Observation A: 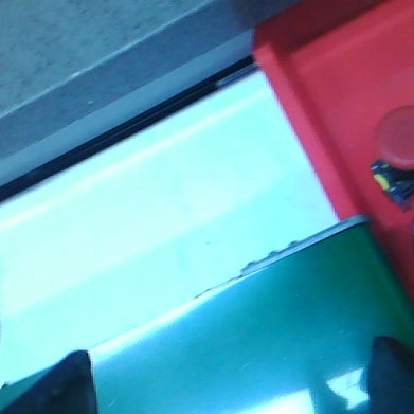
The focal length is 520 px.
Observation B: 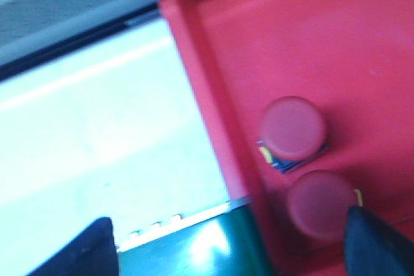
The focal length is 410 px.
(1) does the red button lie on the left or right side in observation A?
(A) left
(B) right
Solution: B
